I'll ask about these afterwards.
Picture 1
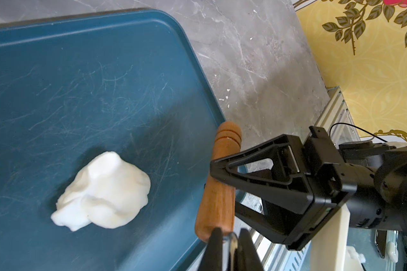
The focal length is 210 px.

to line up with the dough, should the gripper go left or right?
Left
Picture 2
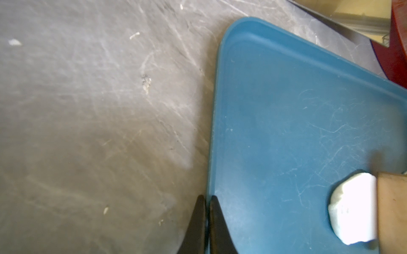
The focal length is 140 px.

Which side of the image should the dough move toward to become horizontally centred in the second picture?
Left
